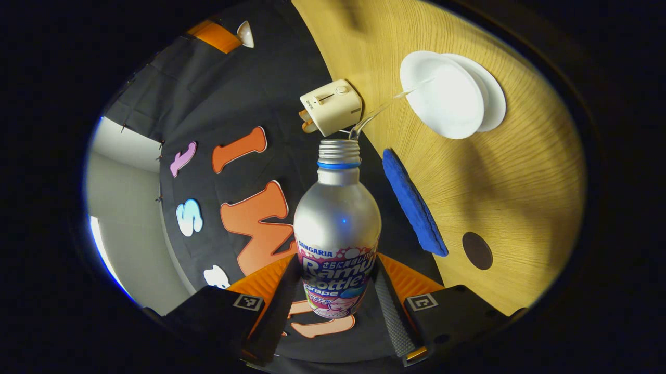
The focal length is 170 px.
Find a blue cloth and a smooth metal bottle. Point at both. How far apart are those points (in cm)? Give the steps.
Blue cloth: at (417, 212), depth ~ 37.5 cm
Smooth metal bottle: at (336, 217), depth ~ 9.0 cm
Gap in the image plane ~ 21.4 cm
Depth gap = 37.5 - 9.0 = 28.5 cm
Distance = sqrt(gap in the image plane**2 + depth gap**2) = sqrt(21.4**2 + 28.5**2) = 35.6 cm
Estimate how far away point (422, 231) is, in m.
0.394
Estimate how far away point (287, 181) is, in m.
0.541
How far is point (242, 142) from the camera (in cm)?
57.2
